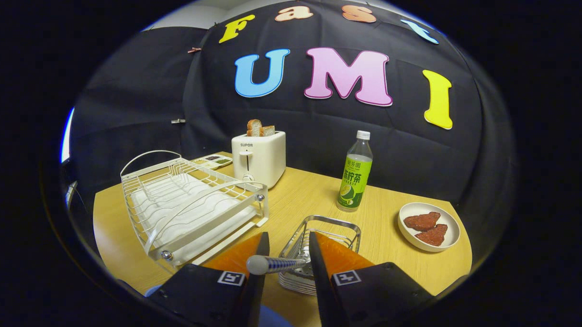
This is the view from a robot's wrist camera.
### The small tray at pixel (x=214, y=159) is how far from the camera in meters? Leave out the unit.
0.610

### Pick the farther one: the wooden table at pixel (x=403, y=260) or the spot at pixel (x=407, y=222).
spot at pixel (x=407, y=222)

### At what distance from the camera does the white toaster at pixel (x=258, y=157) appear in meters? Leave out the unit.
0.378

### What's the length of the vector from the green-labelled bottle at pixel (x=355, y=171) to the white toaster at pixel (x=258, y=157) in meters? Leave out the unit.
0.228

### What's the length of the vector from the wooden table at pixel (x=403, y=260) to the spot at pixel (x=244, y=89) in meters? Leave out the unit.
0.882

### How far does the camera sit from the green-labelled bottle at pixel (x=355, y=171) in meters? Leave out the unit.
0.307

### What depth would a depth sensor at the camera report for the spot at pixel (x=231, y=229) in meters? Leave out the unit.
0.249

